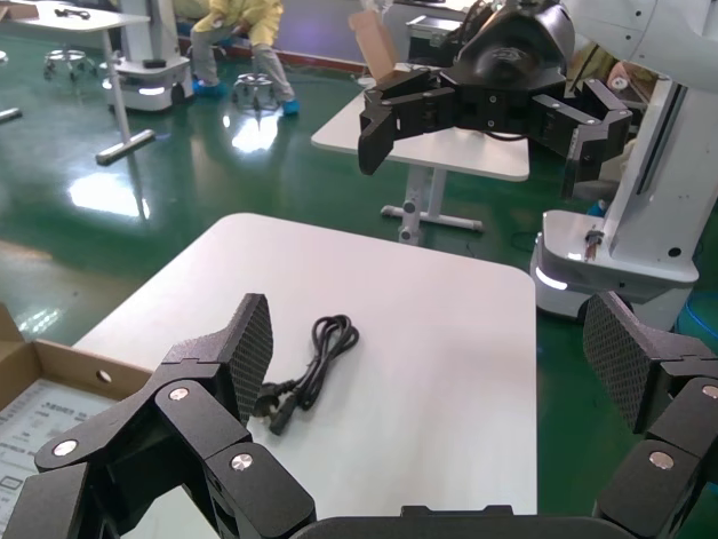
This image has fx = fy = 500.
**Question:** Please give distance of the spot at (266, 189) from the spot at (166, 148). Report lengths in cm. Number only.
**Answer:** 92

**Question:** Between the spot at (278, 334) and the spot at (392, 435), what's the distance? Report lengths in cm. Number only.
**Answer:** 23

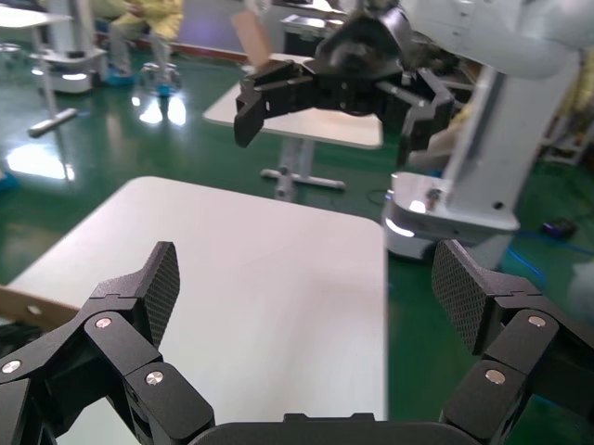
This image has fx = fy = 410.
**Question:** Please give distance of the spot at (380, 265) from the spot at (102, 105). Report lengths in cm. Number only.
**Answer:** 360

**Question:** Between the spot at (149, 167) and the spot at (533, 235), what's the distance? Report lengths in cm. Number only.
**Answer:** 259

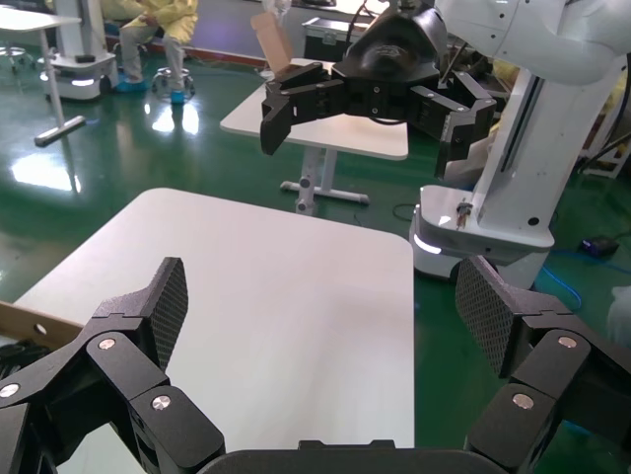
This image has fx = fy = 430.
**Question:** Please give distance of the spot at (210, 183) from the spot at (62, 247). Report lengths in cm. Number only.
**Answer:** 100

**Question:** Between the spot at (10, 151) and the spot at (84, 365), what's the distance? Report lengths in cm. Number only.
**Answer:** 342

